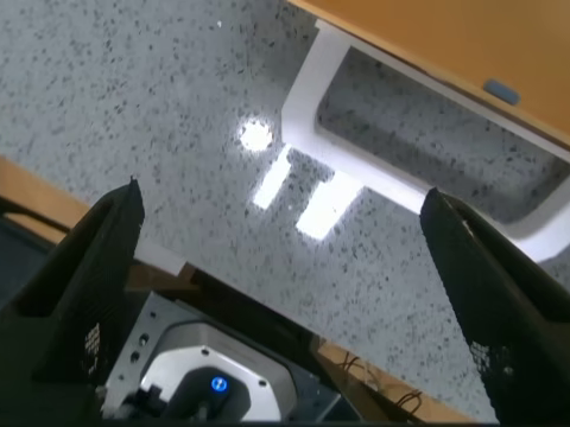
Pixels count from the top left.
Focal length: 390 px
camera to the surface at column 192, row 368 distance pls
Give it in cm.
Answer:
35.5
How far into the scene is the surface at column 362, row 163, counting from the camera? Give it in cm.
Answer:
18.5
Pick the farther one: the surface at column 38, row 323 or the surface at column 32, row 99.
Answer:
surface at column 32, row 99
Depth-wise, the surface at column 268, row 231 or the surface at column 38, row 278: which comes first?
Answer:
surface at column 38, row 278
Where along the depth axis is the surface at column 69, row 380, counting from the camera? Give it in cm.
Answer:
7.3
Measure the surface at column 362, row 163 to the surface at column 69, row 380, straight line. Give it in cm.
Answer:
14.9
